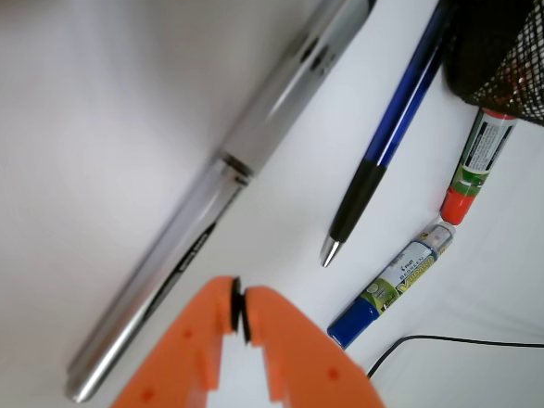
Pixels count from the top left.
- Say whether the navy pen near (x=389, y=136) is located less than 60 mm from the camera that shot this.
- no
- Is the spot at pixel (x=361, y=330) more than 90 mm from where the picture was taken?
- yes
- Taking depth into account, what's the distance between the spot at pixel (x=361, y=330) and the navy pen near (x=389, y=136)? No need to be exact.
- roughly 153 mm
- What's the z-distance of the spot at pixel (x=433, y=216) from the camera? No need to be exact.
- roughly 255 mm
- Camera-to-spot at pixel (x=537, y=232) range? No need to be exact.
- roughly 481 mm
